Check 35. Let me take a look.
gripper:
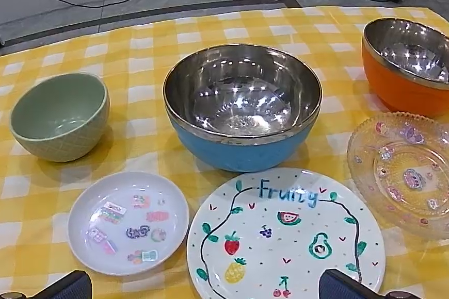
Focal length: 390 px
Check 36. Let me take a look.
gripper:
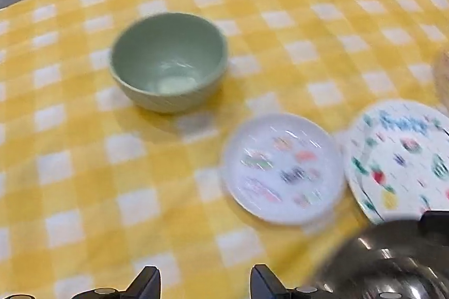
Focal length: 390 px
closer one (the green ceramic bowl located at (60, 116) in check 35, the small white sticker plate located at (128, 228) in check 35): the small white sticker plate
